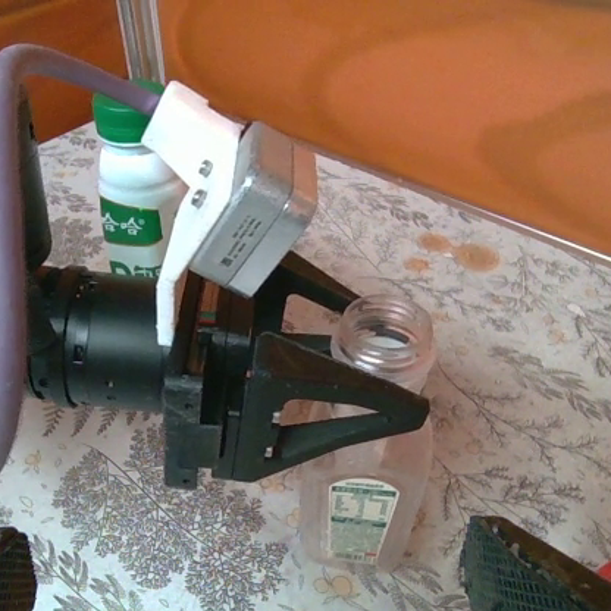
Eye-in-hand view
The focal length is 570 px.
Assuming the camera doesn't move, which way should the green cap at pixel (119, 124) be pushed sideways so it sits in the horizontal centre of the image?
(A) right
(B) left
(A) right
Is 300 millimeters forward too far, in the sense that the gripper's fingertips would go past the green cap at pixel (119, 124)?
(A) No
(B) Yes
(B) Yes
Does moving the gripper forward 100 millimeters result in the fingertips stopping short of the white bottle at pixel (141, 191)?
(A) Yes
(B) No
(A) Yes
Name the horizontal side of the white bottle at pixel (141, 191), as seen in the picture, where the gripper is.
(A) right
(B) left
(A) right
